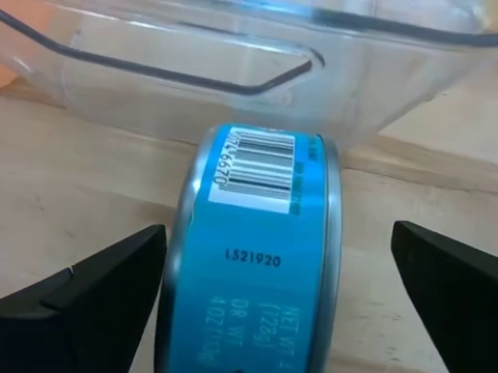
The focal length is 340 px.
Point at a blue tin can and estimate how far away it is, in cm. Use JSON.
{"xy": [257, 249], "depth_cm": 6.8}
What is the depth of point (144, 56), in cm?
16.9
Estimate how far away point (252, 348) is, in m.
0.066
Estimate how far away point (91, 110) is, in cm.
16.1
